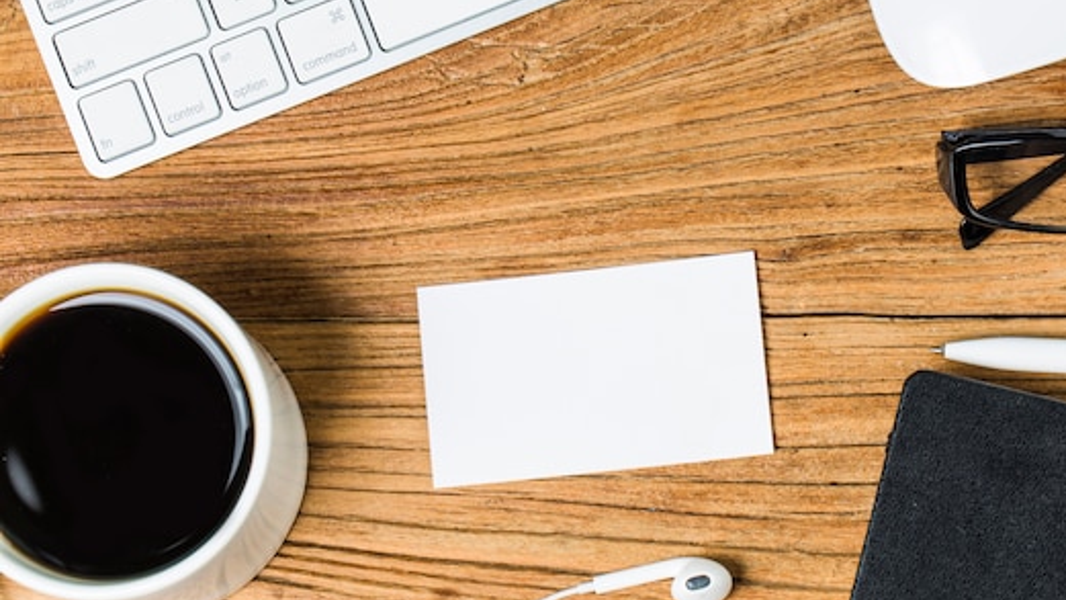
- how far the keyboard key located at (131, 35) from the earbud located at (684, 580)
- 203 millimetres
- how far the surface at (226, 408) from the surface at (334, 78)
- 93 millimetres
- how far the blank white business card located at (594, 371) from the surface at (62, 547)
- 145 millimetres
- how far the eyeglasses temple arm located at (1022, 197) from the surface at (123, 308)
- 237 millimetres
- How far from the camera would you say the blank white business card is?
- 572 millimetres
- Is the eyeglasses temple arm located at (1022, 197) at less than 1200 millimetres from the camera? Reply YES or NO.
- YES
